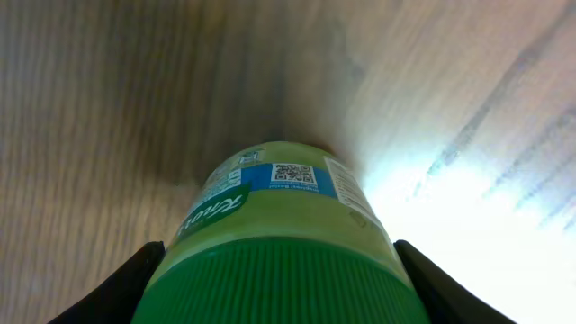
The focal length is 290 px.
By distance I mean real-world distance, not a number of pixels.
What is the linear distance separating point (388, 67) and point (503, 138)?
2.07 inches

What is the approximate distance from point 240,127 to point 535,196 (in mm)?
121

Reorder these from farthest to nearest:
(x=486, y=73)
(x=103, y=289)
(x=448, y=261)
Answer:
(x=448, y=261)
(x=486, y=73)
(x=103, y=289)

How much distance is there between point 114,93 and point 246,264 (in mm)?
98

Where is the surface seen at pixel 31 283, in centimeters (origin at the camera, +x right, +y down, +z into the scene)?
(-13.0, 6.3, 14.7)

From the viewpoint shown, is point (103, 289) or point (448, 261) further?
point (448, 261)

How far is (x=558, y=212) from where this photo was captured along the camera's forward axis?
0.117m

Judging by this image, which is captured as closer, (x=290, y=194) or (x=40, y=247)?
(x=290, y=194)

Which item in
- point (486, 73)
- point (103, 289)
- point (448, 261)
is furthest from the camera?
point (448, 261)

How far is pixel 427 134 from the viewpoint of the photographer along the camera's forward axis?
0.112m

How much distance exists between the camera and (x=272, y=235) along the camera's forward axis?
6.3 cm

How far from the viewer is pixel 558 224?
0.387 ft

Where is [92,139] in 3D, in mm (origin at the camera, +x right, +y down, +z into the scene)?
(-82, -9, 124)

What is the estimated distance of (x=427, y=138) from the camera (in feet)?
0.370

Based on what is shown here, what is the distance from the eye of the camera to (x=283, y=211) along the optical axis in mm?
70

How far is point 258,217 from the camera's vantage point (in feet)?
0.223

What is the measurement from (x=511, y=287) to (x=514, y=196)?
0.143ft

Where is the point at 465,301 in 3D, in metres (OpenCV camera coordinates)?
(0.038, 0.030, 0.061)

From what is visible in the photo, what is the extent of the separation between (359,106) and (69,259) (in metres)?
0.154

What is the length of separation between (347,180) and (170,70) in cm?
7.9

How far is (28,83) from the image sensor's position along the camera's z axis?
0.119 metres

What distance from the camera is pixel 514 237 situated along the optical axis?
121mm

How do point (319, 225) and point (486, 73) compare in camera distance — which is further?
point (486, 73)
